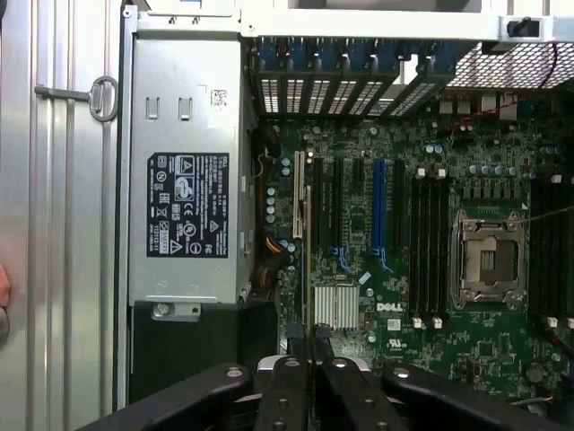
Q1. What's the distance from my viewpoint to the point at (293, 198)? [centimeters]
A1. 36.0 cm.

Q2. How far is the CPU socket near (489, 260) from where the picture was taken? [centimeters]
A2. 36.2 cm.

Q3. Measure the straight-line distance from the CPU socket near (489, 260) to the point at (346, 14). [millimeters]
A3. 283 mm.

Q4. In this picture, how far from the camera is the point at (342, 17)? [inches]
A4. 8.3 in.

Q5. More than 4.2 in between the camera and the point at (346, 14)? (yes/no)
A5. Yes.

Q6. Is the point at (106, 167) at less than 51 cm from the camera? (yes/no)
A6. Yes.

